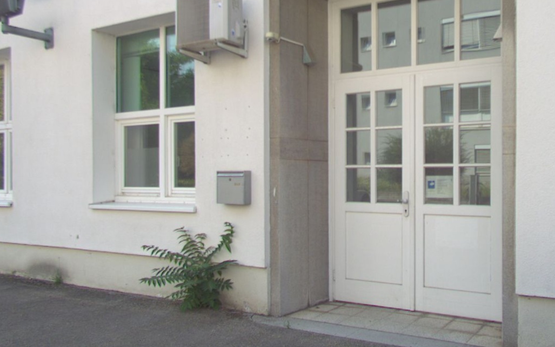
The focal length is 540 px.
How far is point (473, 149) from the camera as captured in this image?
28.7ft

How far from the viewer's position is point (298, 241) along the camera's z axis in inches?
212

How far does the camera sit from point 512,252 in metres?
4.64

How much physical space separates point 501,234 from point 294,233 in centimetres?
197

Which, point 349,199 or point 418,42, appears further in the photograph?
point 349,199

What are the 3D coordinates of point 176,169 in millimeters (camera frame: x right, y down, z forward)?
(-1172, -45, 6573)

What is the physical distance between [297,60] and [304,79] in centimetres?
20

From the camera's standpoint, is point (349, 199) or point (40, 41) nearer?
point (349, 199)

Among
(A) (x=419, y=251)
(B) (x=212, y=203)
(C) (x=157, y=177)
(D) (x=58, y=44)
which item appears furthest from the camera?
(D) (x=58, y=44)

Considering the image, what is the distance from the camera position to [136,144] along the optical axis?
7359 mm

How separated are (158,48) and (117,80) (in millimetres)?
948

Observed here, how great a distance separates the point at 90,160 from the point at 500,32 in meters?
4.92

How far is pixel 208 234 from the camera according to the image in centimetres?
570

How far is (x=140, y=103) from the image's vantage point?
7.33 meters

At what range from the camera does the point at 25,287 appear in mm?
7568

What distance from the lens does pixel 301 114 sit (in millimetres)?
5468

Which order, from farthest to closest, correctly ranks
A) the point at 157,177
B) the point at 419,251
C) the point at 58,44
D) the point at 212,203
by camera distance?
the point at 58,44, the point at 157,177, the point at 212,203, the point at 419,251

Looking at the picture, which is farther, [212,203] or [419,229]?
[212,203]

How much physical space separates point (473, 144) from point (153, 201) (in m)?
5.26

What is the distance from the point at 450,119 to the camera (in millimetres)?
4989

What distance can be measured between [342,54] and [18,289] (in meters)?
5.30

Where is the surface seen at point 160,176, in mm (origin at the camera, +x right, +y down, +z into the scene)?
(-1369, 35, 6604)

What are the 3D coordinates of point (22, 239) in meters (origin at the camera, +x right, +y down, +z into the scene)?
(-3.40, 0.86, 7.73)
